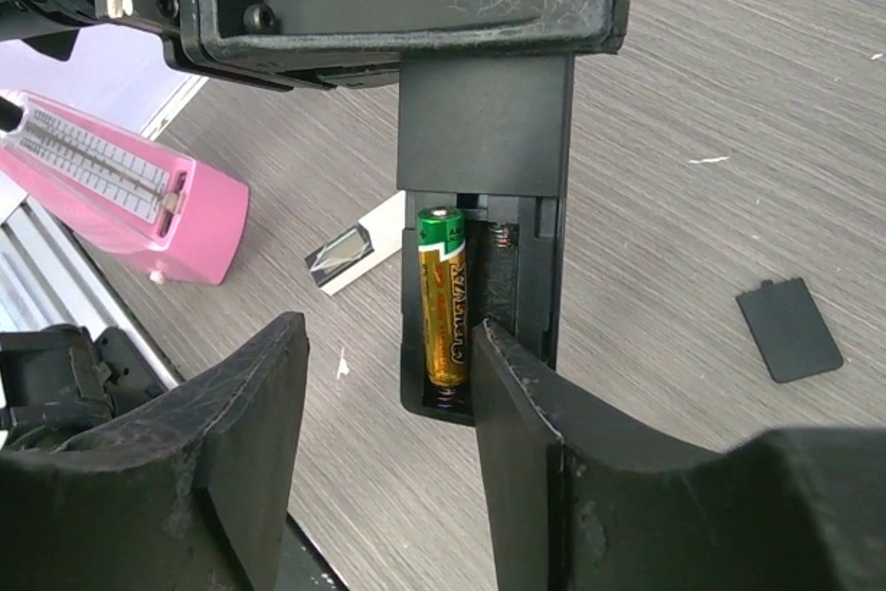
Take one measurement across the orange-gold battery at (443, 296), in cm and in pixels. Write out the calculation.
Physical span: about 4.4 cm
Endpoints: (440, 207), (447, 396)
Span in pixels = sqrt((447 - 440)^2 + (396 - 207)^2) = 189 px
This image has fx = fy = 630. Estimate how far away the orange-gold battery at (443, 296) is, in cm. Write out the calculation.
Depth = focal length * physical span / span in pixels = 630 * 4.4 / 189 = 14.7 cm
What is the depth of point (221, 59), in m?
0.13
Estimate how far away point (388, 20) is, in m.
0.13
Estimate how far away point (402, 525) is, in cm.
40.8
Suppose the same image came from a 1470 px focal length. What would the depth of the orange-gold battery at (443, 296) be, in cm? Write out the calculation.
Depth = focal length * physical span / span in pixels = 1470 * 4.4 / 189 = 34.2 cm
